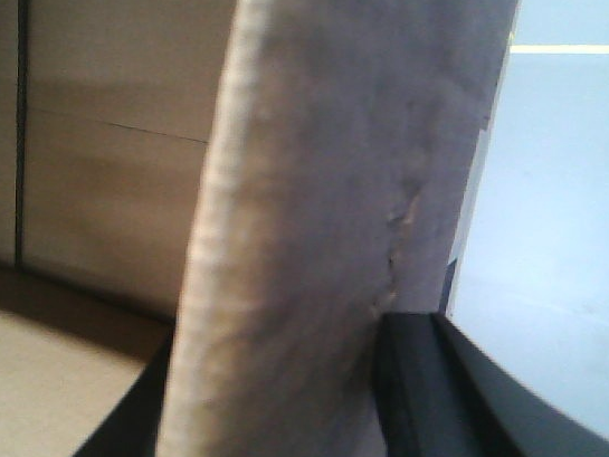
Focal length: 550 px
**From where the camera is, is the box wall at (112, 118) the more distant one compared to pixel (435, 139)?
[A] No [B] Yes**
[B]

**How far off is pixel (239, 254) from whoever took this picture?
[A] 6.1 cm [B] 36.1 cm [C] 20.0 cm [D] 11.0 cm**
[A]

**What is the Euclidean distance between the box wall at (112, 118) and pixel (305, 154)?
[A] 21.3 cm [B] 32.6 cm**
[B]

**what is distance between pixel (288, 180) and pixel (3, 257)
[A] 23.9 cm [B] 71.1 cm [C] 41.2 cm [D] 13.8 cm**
[C]

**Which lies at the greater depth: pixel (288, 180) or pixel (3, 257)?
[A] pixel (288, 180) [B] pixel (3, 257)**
[B]

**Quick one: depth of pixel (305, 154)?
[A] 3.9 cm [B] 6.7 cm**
[B]

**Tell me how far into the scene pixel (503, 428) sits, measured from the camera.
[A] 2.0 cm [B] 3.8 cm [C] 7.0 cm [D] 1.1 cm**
[C]

